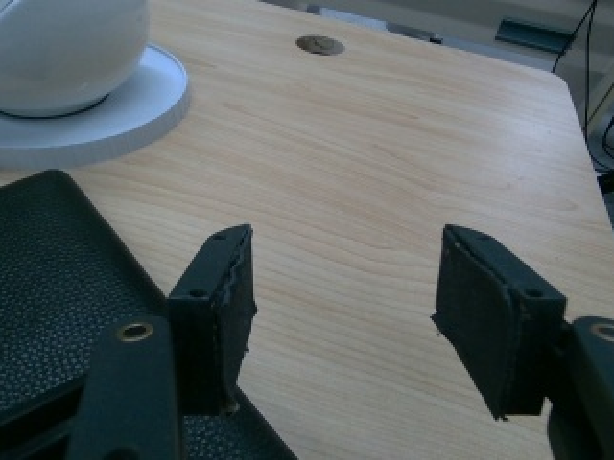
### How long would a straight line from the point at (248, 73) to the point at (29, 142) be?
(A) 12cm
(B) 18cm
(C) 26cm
B

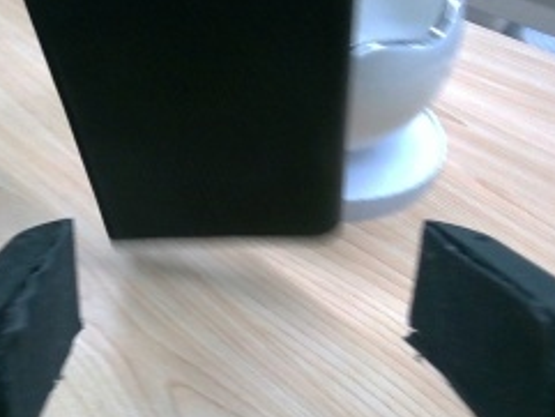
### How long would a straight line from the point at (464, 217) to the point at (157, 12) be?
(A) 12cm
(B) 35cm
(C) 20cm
C

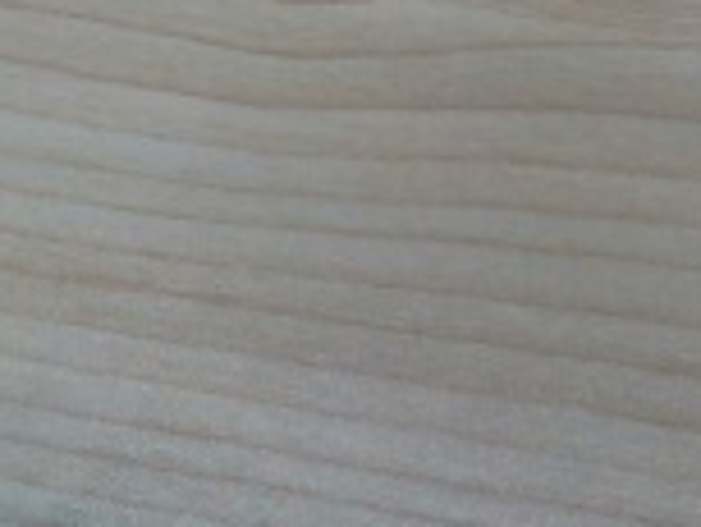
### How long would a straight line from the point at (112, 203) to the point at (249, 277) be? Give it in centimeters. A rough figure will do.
2cm

